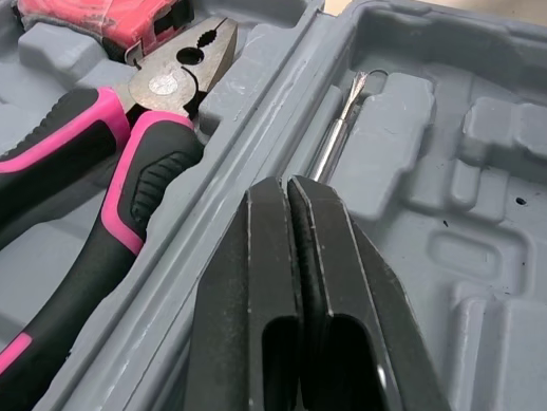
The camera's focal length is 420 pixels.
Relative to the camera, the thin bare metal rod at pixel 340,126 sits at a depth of 12.9 centimetres.
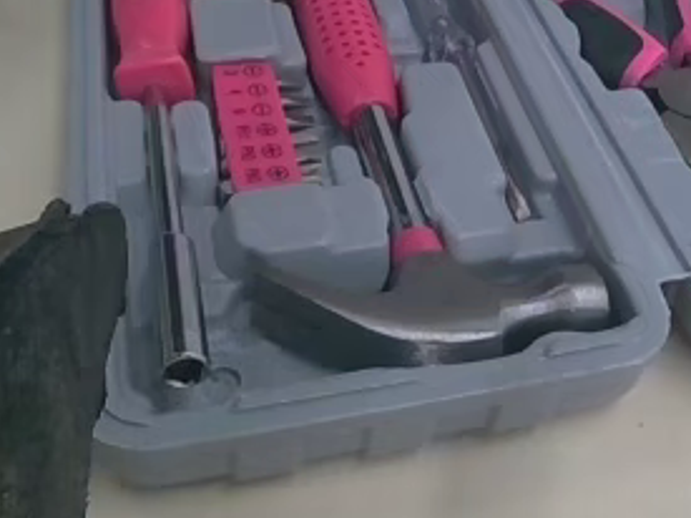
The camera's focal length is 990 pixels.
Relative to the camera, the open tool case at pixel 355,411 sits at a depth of 18.8 centimetres.
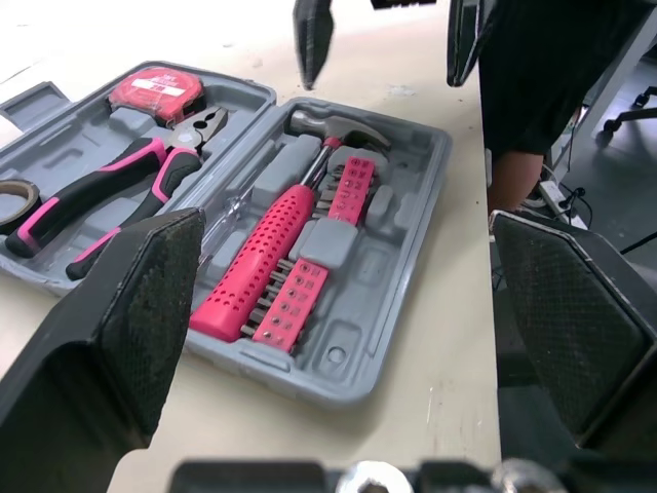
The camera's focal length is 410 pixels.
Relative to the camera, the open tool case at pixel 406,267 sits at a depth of 19.5 centimetres.
